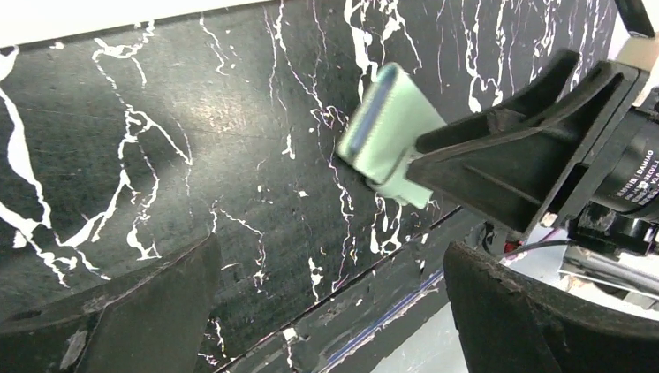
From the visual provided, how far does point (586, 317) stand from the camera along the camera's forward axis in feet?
0.23

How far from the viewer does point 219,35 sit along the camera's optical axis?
194 millimetres

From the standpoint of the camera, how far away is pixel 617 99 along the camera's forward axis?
7.11 inches

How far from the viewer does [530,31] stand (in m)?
0.40

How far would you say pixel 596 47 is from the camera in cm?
54.6

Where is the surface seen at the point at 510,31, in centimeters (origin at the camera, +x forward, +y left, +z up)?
(37.6, -17.9, 15.3)

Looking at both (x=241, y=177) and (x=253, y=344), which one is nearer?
(x=241, y=177)

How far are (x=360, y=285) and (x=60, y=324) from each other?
288 mm

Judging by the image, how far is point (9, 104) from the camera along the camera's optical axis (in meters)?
0.15

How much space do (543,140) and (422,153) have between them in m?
0.10

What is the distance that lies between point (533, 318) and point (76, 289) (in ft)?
0.64

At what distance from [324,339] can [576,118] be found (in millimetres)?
247

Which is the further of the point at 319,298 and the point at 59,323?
the point at 319,298

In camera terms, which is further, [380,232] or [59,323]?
[380,232]

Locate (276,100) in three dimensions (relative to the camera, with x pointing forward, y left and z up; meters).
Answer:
(0.226, 0.031, 0.050)

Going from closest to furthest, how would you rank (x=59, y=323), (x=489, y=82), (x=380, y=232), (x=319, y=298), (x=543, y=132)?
(x=59, y=323) < (x=543, y=132) < (x=319, y=298) < (x=380, y=232) < (x=489, y=82)

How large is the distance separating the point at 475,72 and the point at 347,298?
23.8 centimetres

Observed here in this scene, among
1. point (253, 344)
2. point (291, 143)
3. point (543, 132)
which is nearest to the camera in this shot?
point (543, 132)

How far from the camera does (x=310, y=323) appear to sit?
30.5 centimetres

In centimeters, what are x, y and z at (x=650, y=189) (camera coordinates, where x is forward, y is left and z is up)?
(21.2, -18.3, -0.2)

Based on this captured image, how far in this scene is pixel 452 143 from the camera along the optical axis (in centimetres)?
28.8

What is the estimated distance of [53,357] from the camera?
0.199ft

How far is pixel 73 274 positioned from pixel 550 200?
250 millimetres
